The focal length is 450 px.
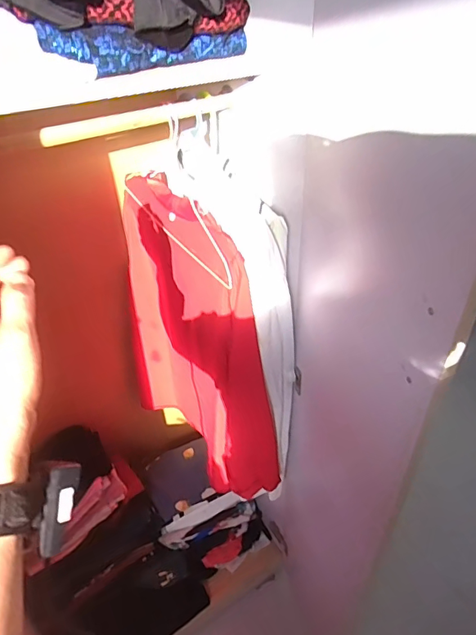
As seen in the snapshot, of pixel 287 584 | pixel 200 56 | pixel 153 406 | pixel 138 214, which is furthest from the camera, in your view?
pixel 287 584

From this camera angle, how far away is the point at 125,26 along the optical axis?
56.9cm

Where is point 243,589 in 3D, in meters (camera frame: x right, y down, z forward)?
(0.019, 0.874, 1.420)

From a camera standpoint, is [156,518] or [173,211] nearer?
[173,211]

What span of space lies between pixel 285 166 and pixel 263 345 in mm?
299

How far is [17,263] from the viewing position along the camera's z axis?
407mm

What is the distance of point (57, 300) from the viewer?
43.03 inches

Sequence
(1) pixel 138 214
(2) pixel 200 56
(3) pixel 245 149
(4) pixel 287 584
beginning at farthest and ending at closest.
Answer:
(4) pixel 287 584
(1) pixel 138 214
(3) pixel 245 149
(2) pixel 200 56

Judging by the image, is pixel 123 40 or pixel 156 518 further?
pixel 156 518

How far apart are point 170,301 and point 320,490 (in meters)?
0.64

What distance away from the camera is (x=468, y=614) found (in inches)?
57.92

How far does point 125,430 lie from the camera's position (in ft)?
4.25

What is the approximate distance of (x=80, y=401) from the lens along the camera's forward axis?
1.21m

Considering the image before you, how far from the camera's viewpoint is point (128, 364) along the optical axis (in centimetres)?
124.4

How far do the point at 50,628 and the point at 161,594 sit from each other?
0.962 feet

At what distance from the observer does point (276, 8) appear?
66.5 centimetres

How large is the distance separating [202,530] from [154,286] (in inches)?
31.22

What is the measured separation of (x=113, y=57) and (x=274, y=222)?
303 millimetres

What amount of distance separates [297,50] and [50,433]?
103.4 centimetres

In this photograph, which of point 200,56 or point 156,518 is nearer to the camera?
point 200,56

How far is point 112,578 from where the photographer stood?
120.7 cm

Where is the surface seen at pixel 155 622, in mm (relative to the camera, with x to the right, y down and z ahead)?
(-232, 850, 1234)

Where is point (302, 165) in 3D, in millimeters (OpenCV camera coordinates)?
(95, -220, 655)
